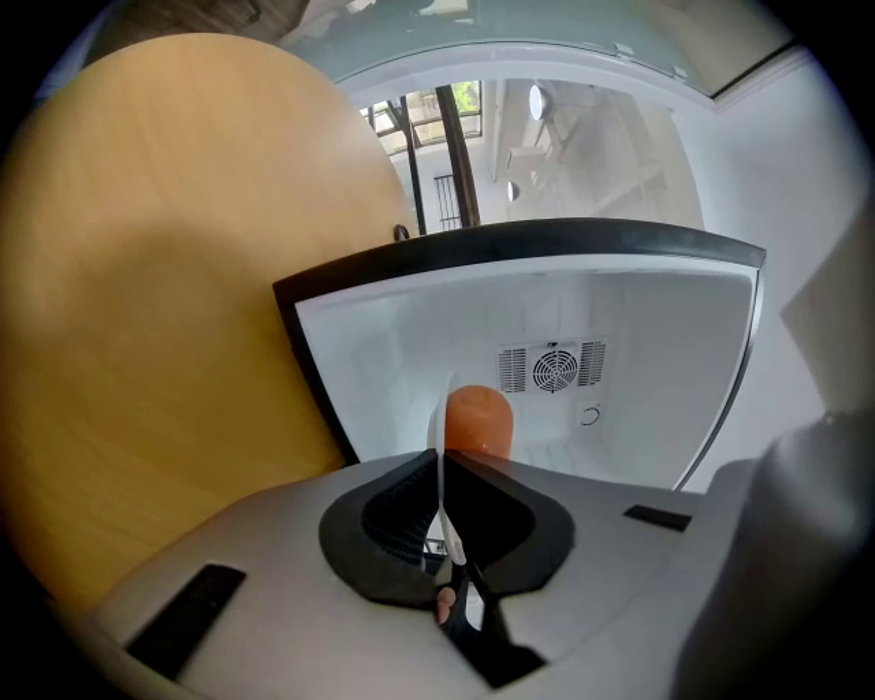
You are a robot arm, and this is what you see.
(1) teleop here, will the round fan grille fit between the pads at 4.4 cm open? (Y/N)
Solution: N.
